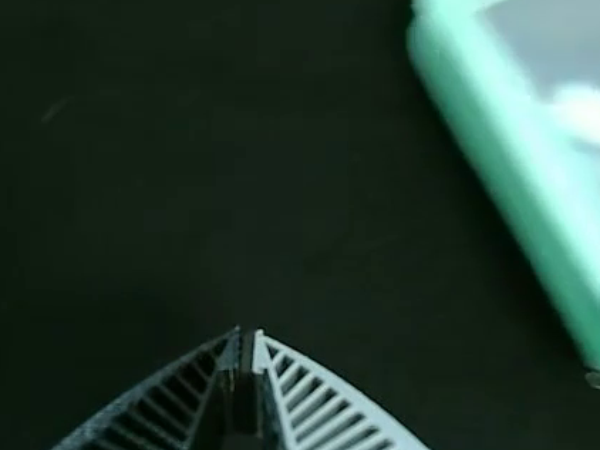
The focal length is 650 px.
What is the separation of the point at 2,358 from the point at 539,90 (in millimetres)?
170

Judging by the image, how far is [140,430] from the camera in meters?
0.104

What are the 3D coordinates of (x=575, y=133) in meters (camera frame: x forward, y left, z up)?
(0.187, -0.078, 0.026)

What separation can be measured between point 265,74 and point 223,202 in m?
0.042

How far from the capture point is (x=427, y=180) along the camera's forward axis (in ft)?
0.631

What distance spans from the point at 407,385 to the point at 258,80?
10.0cm

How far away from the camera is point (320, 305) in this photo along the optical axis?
7.19 inches

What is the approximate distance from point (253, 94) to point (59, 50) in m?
0.062

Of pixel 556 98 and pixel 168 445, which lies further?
pixel 556 98

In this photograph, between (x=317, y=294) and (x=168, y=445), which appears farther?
(x=317, y=294)

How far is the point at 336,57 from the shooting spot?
201 millimetres

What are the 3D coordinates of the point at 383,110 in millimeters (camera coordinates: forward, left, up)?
(197, -25, 35)

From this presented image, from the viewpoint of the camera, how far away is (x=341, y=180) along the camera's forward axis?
0.630 feet

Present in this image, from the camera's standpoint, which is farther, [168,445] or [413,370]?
[413,370]

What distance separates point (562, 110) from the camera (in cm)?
18.9

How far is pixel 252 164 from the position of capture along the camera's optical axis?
0.631 feet

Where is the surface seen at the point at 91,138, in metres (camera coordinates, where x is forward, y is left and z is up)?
(0.193, 0.062, 0.026)

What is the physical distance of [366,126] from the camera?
196 mm

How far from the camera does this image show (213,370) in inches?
4.86

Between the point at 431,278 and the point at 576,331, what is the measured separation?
4.1 centimetres

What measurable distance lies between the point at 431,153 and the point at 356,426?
111 millimetres
